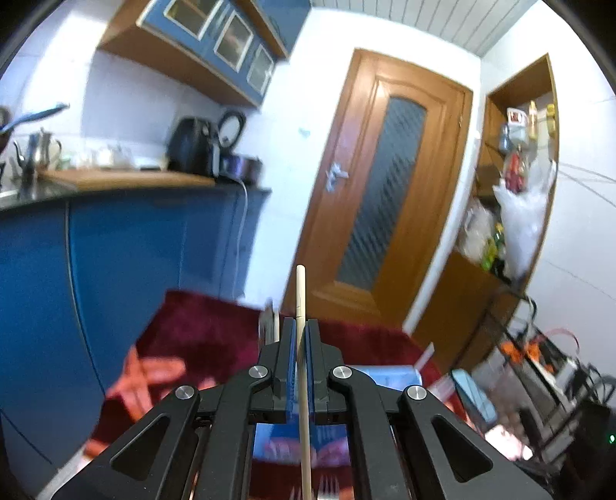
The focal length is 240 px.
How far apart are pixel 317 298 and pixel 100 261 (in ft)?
4.292

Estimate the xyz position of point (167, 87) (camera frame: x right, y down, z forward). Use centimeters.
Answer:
(-70.4, -91.2, 83.0)

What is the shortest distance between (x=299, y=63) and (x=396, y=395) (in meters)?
1.800

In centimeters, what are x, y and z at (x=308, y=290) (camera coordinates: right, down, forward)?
(3.9, 18.0, 158.3)

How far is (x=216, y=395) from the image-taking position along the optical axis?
0.069 m

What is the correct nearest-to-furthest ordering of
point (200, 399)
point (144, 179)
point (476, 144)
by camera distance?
1. point (200, 399)
2. point (144, 179)
3. point (476, 144)

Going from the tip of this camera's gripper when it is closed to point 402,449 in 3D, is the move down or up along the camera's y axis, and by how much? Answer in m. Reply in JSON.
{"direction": "down", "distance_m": 0.026}

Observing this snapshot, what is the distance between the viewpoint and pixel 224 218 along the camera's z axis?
1068 millimetres

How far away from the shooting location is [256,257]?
63.94 inches

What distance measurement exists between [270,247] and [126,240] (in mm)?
1101

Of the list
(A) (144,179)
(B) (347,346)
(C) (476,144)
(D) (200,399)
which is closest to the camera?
(D) (200,399)

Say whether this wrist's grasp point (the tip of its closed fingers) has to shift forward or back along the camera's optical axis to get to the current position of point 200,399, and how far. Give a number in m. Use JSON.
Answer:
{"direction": "back", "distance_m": 0.064}

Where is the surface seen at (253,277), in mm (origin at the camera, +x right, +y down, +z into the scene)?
(-353, 105, 1669)

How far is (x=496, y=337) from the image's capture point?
43.9 centimetres

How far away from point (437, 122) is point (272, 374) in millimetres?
1660

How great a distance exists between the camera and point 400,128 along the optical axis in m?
1.204

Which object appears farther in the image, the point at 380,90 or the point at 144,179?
the point at 380,90

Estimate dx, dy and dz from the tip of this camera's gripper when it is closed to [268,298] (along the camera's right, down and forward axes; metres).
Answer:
(-0.249, 0.221, 1.564)

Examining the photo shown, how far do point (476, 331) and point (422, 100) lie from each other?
4.601ft

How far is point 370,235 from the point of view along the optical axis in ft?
4.683

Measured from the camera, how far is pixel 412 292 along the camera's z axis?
57.56 inches

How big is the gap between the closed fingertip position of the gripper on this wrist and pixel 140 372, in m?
0.276

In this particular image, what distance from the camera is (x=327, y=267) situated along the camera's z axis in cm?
152.5

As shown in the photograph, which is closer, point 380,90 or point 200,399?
point 200,399

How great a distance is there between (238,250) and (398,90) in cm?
144.2

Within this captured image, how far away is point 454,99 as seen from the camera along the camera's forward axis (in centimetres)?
105.7

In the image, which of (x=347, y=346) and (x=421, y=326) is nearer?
(x=347, y=346)
